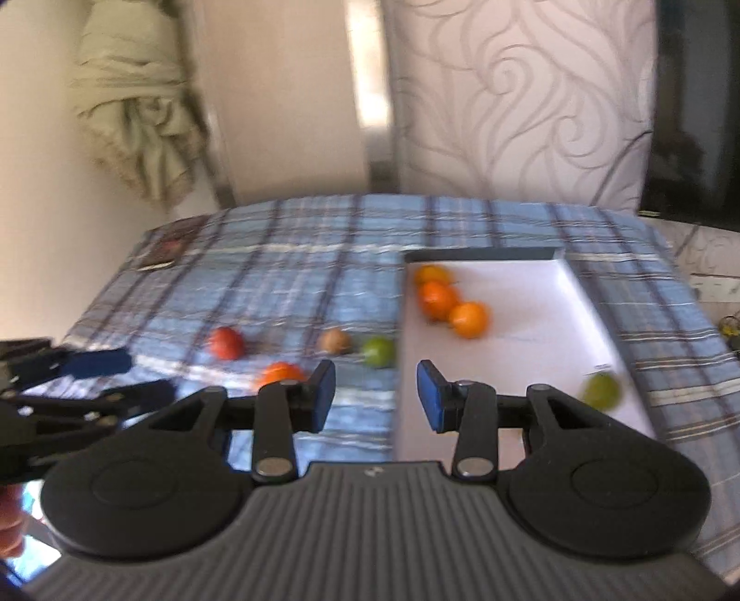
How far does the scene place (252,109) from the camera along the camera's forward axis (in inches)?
21.42

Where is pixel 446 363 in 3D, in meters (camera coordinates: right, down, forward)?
(0.058, 0.065, 0.272)

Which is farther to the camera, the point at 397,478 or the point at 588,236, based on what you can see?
the point at 588,236

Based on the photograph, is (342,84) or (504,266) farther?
(342,84)

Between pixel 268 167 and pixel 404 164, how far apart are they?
0.852 feet

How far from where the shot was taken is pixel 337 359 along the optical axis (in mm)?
291

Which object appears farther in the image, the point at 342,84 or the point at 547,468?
the point at 342,84

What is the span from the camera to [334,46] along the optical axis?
459mm

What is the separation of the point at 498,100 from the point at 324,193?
36.3 cm

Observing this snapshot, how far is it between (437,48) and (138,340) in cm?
61.8

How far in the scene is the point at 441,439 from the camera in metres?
0.215

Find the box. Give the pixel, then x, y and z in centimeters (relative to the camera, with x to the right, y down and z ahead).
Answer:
[600, 391], at (16.1, 7.7, 19.9)

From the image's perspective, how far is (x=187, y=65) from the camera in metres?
0.486

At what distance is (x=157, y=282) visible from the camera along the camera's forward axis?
0.428m

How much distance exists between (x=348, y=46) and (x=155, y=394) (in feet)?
1.771

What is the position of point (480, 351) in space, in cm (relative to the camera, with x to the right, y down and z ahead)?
(8.8, 5.7, 27.8)

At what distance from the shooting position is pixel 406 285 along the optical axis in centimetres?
33.0

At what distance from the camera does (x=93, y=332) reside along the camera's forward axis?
34.7 cm
